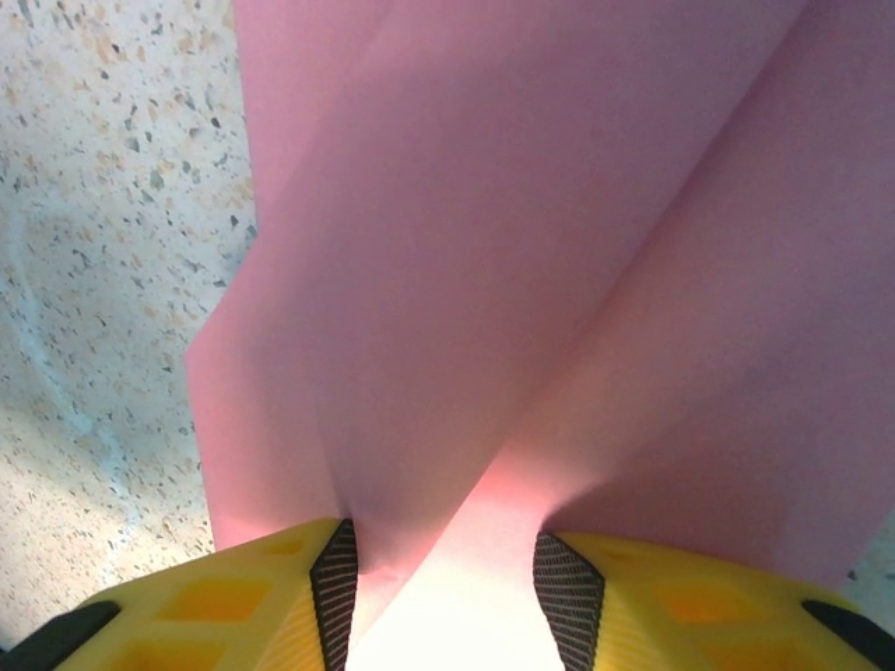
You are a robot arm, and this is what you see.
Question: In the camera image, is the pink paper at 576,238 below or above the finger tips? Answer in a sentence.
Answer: In the camera image, the pink paper at 576,238 is above the finger tips.

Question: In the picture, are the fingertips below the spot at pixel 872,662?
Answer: No.

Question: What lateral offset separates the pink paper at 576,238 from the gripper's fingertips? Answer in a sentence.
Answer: The left/right displacement of the pink paper at 576,238 relative to the tool tip is 14 millimetres to the right.

